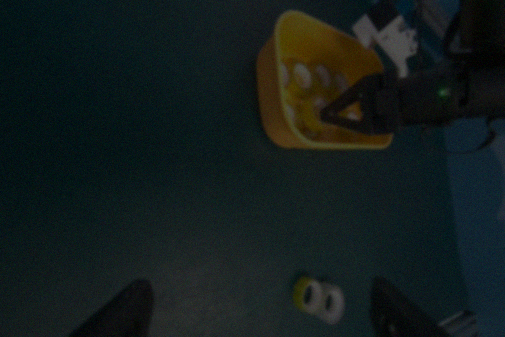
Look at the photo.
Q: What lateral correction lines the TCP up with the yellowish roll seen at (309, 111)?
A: About 68 millimetres to the right.
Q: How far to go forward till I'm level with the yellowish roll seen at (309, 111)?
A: 240 millimetres ahead.
